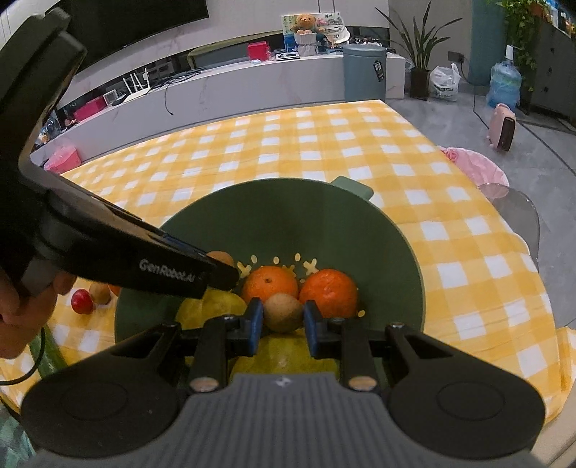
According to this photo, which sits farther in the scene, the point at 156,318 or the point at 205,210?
the point at 205,210

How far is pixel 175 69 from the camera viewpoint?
152.1cm

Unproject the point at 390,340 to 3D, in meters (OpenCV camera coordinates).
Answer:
(0.039, 0.036, 0.089)

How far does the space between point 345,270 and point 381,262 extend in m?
0.048

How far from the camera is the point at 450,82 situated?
1388mm

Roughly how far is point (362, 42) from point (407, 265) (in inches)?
75.13

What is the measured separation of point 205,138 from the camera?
1.576ft

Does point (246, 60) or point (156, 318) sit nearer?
point (156, 318)

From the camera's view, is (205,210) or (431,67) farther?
(431,67)

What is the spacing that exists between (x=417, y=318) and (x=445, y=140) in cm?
141.8

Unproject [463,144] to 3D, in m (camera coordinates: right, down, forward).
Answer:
(0.942, -0.517, 1.125)

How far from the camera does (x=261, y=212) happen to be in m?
0.232

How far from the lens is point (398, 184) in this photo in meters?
0.315

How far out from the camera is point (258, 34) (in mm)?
1412

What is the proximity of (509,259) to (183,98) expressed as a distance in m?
1.796

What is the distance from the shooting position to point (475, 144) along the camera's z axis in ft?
3.647

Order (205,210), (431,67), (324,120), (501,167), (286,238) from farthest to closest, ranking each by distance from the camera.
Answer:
(431,67)
(501,167)
(324,120)
(286,238)
(205,210)

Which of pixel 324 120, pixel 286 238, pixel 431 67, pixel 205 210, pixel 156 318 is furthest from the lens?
pixel 431 67

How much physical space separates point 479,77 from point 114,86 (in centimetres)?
298.9

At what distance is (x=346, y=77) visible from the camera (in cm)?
132.5

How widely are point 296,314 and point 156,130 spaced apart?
1.888m

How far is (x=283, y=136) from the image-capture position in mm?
431

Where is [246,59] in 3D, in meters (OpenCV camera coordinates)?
(-0.266, -1.257, 1.536)
